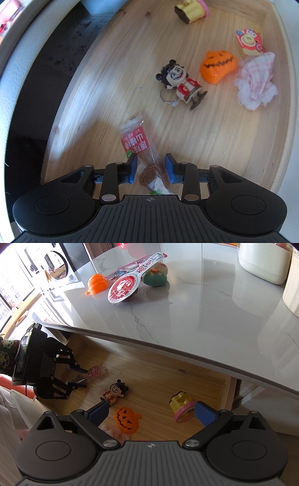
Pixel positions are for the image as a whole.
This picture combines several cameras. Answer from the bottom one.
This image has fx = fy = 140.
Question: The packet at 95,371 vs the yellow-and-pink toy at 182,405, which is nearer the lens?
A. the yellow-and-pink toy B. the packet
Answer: A.

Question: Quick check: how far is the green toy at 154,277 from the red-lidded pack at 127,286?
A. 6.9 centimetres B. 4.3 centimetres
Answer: B.

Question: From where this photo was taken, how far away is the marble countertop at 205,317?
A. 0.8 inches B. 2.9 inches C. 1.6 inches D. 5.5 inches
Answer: D.

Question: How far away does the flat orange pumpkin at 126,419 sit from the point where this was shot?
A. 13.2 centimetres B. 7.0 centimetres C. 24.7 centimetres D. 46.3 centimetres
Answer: C.

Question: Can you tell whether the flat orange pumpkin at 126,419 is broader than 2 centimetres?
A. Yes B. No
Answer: A.

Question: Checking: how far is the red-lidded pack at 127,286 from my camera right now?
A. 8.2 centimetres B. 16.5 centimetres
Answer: B.

